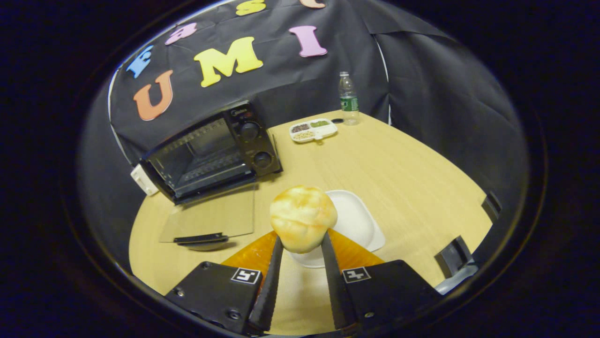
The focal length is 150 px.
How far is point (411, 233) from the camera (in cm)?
17.2
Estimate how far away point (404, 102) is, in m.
0.648
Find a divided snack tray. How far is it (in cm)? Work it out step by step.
Location: (313, 130)
Opposite edges: (290, 135), (335, 125)
Span in pixels = sqrt((335 - 290)**2 + (135 - 125)**2) = 46 px
Actual span ~ 15.6 cm
Depth = focal length * actual span / span in pixels = 150 * 15.6 / 46 = 50.9 cm
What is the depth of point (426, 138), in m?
0.617
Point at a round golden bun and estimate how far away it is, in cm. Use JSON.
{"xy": [303, 218], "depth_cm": 13.2}
